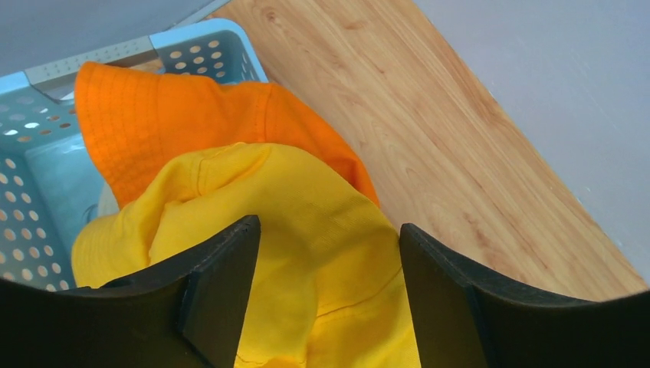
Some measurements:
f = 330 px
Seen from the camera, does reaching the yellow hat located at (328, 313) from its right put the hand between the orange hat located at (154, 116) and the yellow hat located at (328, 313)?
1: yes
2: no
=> 2: no
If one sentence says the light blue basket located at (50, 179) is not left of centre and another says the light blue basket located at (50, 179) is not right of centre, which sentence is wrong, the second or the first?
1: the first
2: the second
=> 1: the first
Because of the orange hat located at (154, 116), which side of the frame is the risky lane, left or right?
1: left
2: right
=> 1: left
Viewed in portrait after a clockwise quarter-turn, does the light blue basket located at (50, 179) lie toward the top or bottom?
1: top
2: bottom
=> 1: top
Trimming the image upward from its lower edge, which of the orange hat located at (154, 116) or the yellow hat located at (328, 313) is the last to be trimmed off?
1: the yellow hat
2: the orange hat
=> 2: the orange hat
